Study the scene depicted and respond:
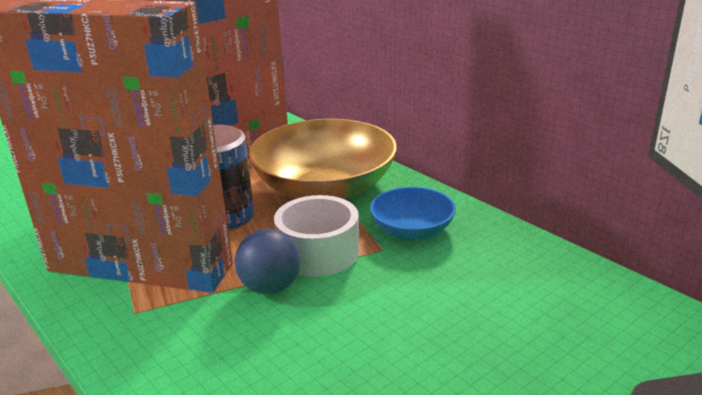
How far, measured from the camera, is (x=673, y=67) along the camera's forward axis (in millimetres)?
586

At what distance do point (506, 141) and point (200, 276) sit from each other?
2.152 feet

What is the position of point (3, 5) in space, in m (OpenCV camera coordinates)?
(-0.319, -0.176, 0.626)

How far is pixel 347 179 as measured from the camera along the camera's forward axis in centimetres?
80.6

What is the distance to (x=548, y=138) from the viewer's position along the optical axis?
1.104 metres

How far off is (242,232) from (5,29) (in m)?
0.330

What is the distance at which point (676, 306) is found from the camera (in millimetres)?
669

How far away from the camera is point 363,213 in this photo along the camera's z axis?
0.843m

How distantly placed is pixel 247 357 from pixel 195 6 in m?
0.321

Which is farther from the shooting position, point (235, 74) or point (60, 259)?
point (235, 74)

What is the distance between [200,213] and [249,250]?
0.195 feet

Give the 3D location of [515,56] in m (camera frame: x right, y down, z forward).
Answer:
(0.262, -0.225, 1.098)

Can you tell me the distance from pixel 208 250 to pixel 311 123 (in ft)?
1.083

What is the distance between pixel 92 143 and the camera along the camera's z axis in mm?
651

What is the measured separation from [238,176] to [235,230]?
0.070 metres

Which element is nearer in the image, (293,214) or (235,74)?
(293,214)

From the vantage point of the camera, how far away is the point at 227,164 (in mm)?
771

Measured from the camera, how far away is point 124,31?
0.585 m

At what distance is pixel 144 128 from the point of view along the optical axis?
629mm

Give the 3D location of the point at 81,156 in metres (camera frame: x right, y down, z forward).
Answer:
(-0.261, -0.040, 0.662)
